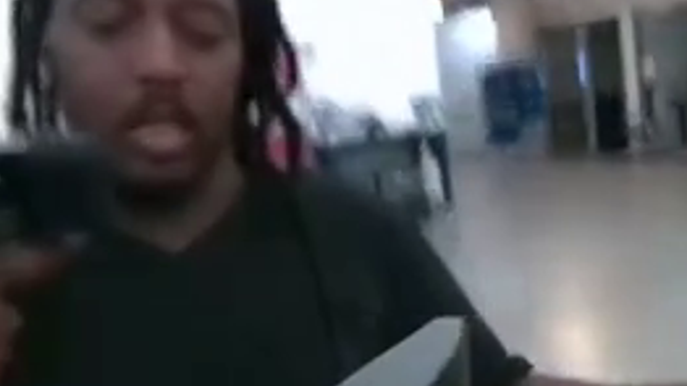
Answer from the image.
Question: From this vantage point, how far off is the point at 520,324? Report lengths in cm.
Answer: 367.5 centimeters

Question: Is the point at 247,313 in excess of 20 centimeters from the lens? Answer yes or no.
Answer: Yes

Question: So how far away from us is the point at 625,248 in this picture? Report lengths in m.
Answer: 4.512 meters

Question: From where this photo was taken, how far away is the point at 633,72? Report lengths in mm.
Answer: 5634 millimeters

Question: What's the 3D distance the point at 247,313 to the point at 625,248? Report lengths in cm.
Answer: 430.1 centimeters

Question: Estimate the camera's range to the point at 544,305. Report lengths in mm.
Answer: 3846 millimeters

